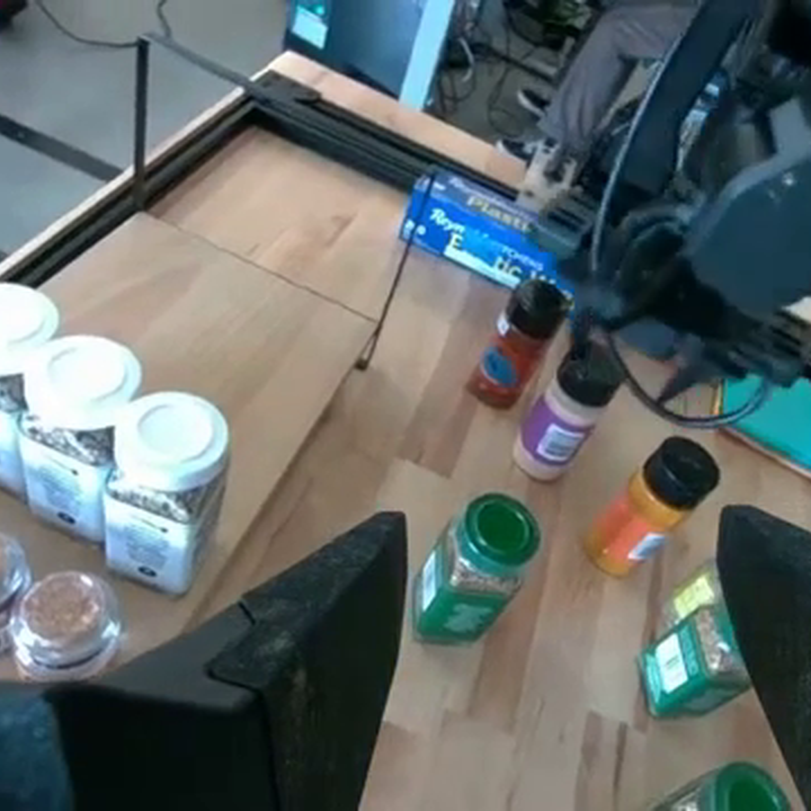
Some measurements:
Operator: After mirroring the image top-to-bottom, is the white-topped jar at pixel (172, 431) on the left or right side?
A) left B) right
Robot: A
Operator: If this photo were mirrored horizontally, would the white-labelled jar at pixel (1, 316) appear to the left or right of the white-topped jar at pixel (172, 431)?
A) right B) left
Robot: A
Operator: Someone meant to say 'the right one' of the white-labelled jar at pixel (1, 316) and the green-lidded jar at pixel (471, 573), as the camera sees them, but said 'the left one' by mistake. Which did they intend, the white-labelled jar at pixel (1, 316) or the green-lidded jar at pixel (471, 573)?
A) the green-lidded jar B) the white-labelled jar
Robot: A
